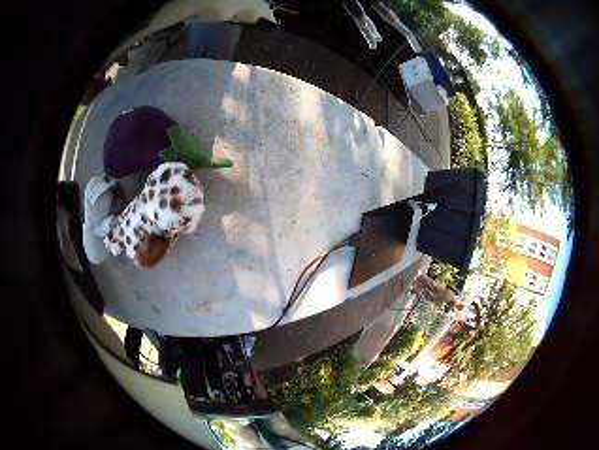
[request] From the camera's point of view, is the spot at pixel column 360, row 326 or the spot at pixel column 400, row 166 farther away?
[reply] The spot at pixel column 360, row 326
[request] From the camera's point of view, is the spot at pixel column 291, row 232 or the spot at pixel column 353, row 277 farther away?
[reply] The spot at pixel column 353, row 277
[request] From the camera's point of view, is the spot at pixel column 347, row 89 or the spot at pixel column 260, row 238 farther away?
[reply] The spot at pixel column 347, row 89
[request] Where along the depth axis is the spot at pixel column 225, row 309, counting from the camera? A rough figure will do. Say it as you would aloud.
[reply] Ten inches
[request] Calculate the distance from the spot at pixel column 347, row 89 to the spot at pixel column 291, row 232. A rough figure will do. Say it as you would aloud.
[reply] Forty-four inches
